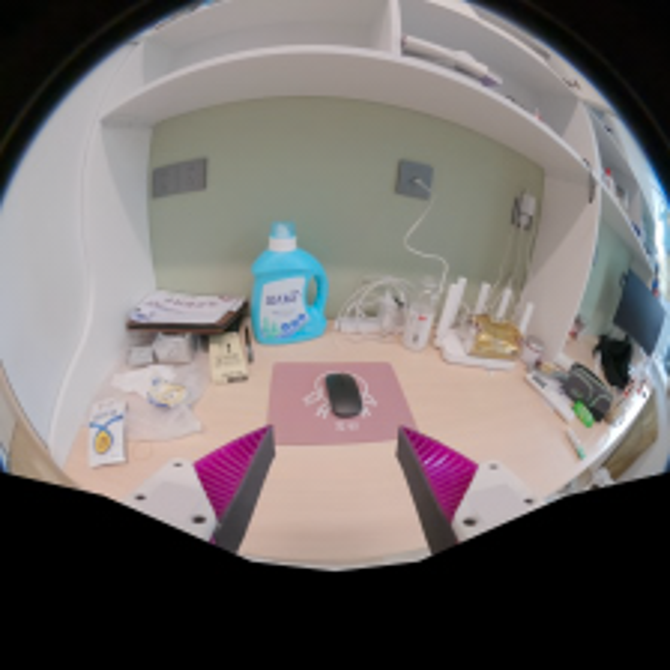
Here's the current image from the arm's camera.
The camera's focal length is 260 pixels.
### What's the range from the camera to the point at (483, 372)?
About 23.0 inches

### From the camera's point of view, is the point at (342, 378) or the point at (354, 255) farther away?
The point at (354, 255)

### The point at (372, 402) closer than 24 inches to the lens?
Yes

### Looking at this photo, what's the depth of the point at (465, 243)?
About 25.0 inches

